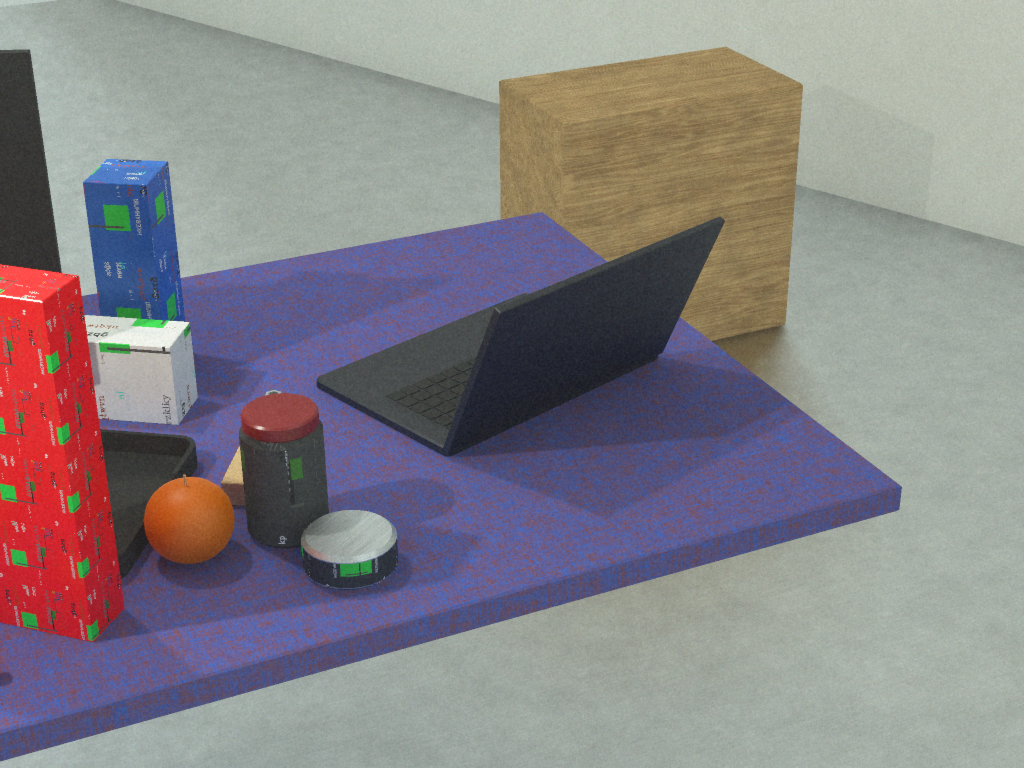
1. Find the depth of the can at pixel (349, 549). Use cm. Digits only.
148
2. Depth-wise, which is further back, the box at pixel (134, 240) or the spot at pixel (441, 567)?
box at pixel (134, 240)
3. Estimate depth: the laptop at pixel (529, 348). Use cm. Digits only.
164
